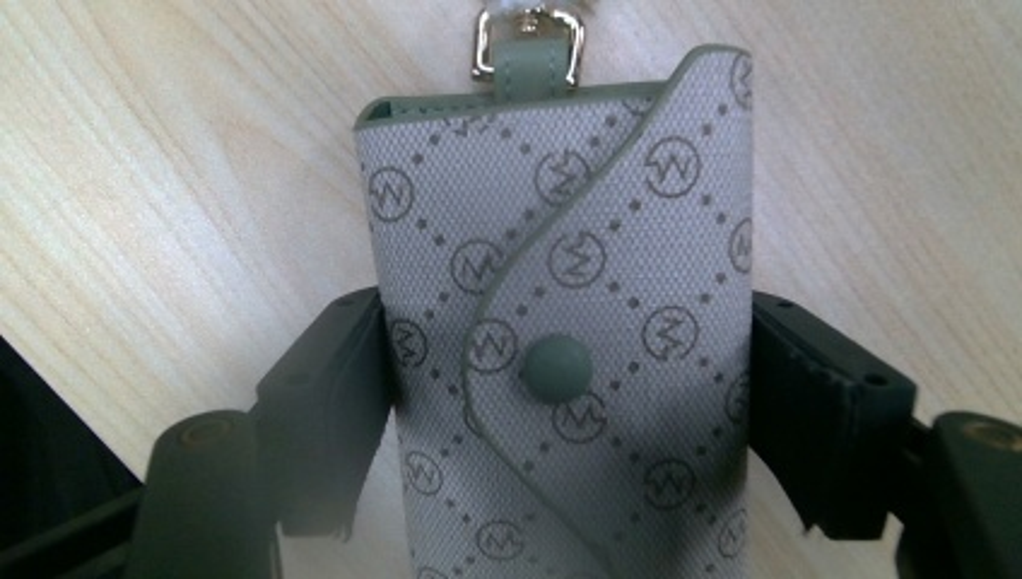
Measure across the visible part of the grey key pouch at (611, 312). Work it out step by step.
Actual span ≈ 5.0 cm
Opposite edges: (386, 312), (750, 312)
Span in the image = 750 - 386 = 364 px
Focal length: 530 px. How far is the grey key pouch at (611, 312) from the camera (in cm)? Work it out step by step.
Distance from the camera = focal length × actual span / span in the image = 530 × 5.0 / 364 = 7.3 cm
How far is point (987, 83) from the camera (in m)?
0.093
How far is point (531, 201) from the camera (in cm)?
7.9
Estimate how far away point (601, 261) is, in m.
0.069
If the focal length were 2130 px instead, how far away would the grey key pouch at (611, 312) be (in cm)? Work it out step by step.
Distance from the camera = focal length × actual span / span in the image = 2130 × 5.0 / 364 = 29.3 cm
